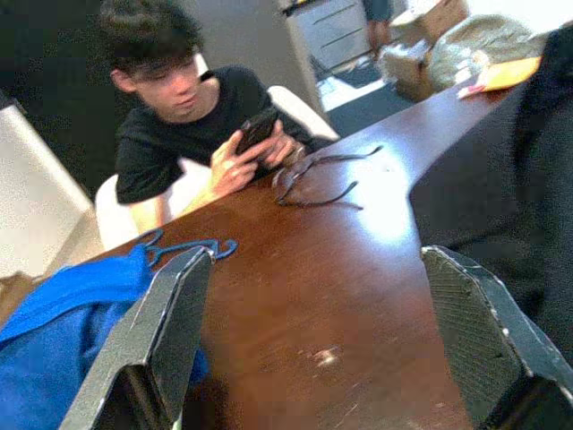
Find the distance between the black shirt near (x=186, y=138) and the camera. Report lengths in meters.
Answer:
0.81 meters.
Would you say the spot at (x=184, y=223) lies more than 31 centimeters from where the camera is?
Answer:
Yep.
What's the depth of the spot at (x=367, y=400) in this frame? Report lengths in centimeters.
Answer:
28 centimeters.
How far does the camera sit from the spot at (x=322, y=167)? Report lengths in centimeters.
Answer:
62 centimeters.
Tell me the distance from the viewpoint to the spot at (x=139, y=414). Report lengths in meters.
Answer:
0.07 meters.
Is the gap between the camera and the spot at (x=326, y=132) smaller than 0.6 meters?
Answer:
Nope.
